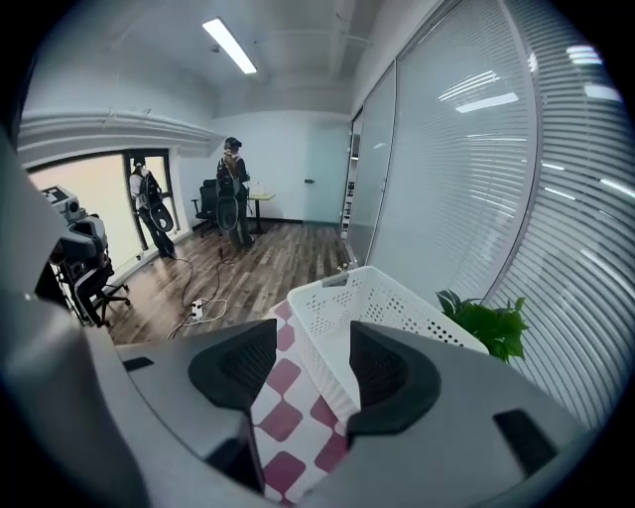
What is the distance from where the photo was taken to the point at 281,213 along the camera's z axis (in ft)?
11.51

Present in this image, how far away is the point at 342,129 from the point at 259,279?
3314 millimetres

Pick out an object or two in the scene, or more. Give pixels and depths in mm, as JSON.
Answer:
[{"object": "basket wall", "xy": [367, 297], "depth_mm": 423}]

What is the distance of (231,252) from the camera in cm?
224.4

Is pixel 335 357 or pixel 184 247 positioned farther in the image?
pixel 184 247

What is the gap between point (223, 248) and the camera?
2.34m

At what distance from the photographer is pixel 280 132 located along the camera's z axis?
8.842 feet

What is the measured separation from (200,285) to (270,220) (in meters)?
2.38

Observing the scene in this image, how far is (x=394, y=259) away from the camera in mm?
1059

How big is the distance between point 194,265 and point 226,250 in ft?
1.86

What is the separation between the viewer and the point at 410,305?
1.022 feet

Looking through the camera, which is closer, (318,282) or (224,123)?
(318,282)

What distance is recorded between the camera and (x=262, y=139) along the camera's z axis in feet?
9.02

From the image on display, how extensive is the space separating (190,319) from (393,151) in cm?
236.5

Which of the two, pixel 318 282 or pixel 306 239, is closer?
pixel 318 282

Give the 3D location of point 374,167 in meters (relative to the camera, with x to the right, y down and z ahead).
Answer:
(0.661, -0.923, 1.477)

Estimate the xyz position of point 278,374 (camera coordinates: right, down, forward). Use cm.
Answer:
(-9.4, 31.9, 31.6)

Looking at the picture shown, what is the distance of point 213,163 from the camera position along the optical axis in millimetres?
2888
